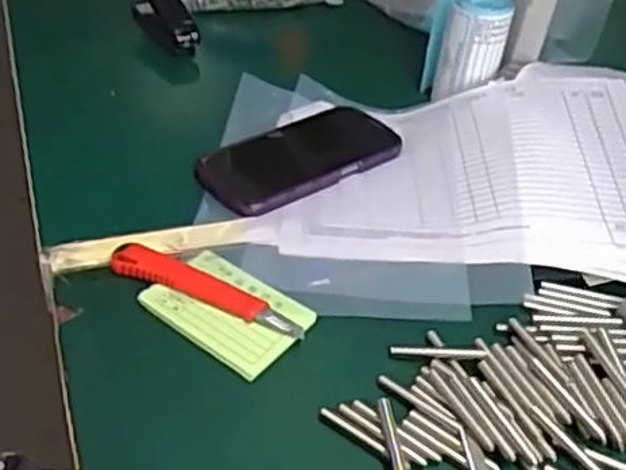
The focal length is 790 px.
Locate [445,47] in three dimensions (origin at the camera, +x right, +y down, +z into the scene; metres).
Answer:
(0.119, -0.167, 0.714)

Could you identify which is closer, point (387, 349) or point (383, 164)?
point (387, 349)

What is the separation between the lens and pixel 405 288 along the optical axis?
1.753ft

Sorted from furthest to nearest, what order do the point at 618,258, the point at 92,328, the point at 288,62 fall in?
1. the point at 288,62
2. the point at 618,258
3. the point at 92,328

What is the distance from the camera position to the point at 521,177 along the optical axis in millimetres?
617

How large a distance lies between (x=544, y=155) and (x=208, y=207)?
0.268 meters

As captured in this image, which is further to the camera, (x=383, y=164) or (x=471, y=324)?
(x=383, y=164)

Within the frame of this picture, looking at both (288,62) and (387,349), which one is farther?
(288,62)

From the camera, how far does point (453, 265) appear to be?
549 mm

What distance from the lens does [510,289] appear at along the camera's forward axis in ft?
1.840

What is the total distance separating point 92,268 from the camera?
0.538 metres

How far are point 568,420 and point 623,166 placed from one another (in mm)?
251

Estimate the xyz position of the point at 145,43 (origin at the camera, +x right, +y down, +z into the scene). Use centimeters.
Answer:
(-17.4, -19.8, 81.8)

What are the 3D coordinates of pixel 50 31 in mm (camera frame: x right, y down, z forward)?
(-350, -271, 1049)

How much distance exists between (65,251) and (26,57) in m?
0.645

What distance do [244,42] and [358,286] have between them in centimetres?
44.3

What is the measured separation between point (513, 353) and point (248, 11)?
20.95 inches

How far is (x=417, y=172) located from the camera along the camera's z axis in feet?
2.143

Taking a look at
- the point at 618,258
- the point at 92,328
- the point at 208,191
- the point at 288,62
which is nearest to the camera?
the point at 92,328

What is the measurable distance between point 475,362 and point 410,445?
7.4 centimetres

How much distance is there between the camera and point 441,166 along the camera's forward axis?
65.1 centimetres

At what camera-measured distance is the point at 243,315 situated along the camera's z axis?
20.17 inches

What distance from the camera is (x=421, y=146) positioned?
67.9 centimetres
